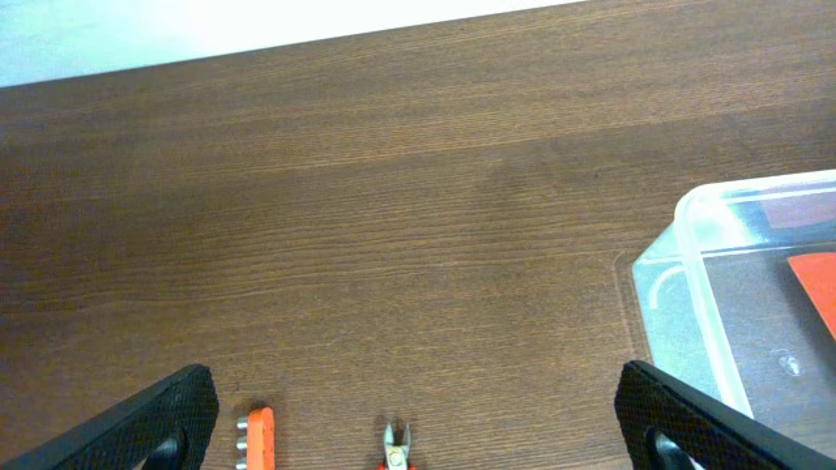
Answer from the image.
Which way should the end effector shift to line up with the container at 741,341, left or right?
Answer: Right.
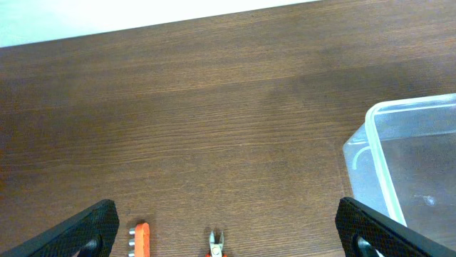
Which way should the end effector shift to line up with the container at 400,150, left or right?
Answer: Right.
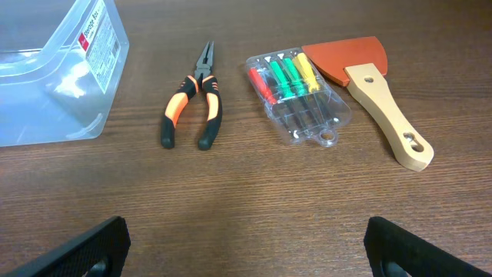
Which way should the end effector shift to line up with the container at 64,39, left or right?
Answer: Left.
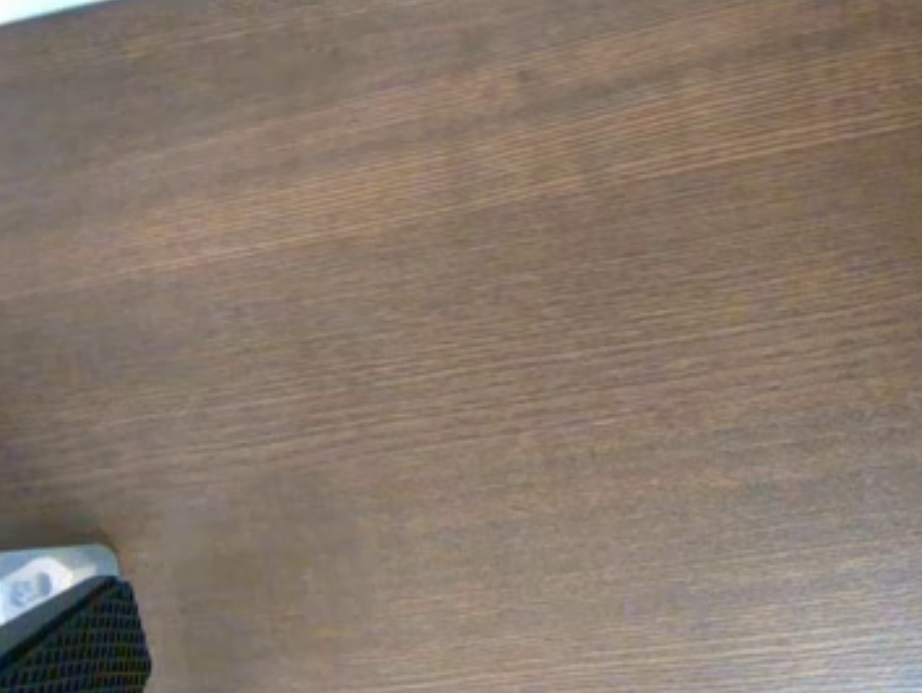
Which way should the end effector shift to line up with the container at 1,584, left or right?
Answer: Left.
